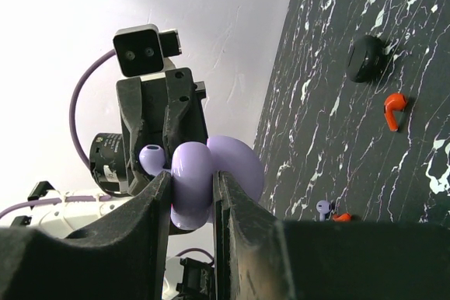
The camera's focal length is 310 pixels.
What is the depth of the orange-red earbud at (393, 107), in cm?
25.4
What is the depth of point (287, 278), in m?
0.04
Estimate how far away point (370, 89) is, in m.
0.32
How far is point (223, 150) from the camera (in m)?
0.16
